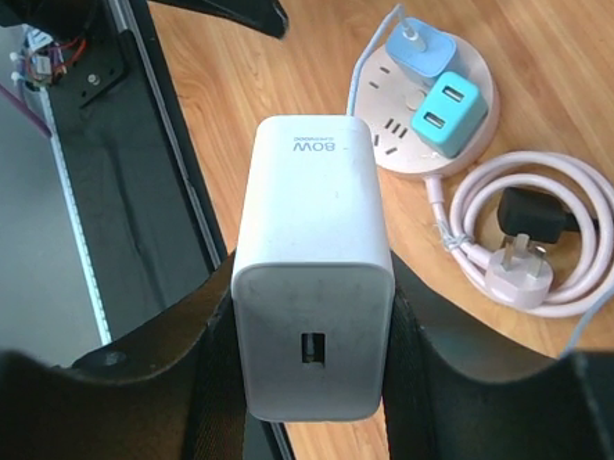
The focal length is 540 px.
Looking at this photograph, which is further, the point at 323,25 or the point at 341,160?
the point at 323,25

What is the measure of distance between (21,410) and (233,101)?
44.0 centimetres

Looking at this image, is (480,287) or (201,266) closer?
(480,287)

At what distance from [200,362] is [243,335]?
31 mm

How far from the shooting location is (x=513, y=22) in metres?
0.36

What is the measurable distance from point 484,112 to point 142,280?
0.32m

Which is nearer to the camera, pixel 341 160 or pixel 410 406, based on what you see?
pixel 410 406

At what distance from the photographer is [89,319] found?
1.649ft

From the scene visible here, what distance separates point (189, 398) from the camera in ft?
0.23

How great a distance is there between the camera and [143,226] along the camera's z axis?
485 mm

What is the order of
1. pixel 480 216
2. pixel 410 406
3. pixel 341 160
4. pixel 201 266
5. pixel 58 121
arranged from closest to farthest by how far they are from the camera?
pixel 410 406 < pixel 341 160 < pixel 480 216 < pixel 201 266 < pixel 58 121

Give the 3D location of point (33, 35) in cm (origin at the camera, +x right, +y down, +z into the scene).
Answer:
(-31.0, -22.1, 59.8)

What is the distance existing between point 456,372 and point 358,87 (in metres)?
0.33

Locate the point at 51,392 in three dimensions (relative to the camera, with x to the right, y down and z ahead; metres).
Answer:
(-0.019, 0.012, 0.042)

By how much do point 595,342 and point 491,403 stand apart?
1.025 ft

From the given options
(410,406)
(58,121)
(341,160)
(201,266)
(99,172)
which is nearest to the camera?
(410,406)

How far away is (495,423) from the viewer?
50 mm

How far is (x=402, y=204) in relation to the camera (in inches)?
14.95

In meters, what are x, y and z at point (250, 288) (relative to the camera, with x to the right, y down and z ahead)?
(-0.010, 0.011, 0.101)

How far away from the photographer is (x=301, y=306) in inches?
4.05

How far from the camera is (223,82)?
466mm

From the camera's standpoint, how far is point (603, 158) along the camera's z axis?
323 millimetres

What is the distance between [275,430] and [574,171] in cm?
27.6
